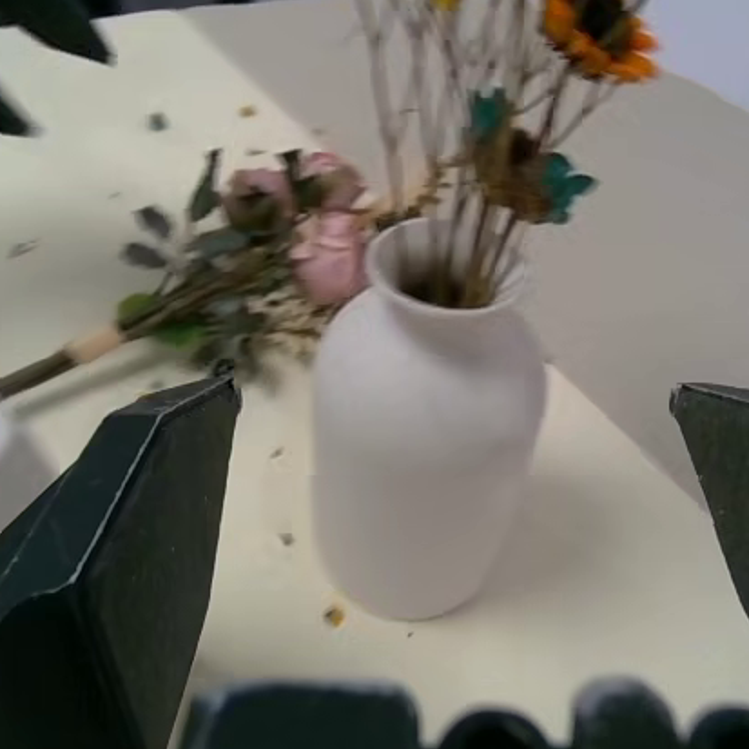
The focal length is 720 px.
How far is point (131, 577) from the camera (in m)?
0.065
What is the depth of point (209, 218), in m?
0.425
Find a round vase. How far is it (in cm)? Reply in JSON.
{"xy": [430, 392], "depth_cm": 21.5}
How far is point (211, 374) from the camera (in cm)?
35.1
